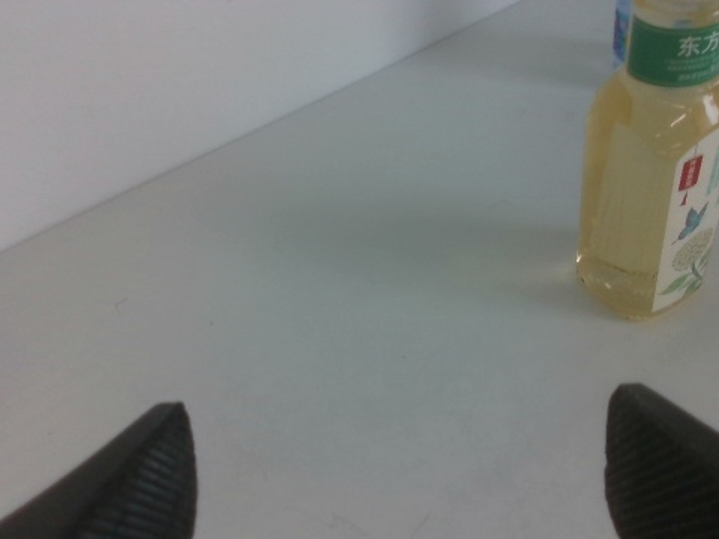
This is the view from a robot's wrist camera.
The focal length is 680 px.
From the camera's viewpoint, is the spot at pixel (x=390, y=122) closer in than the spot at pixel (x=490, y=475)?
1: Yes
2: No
2
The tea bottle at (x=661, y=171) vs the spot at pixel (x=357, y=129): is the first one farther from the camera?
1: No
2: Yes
1
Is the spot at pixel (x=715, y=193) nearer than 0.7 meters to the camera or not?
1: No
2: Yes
2
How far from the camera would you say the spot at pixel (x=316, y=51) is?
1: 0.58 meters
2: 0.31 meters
1
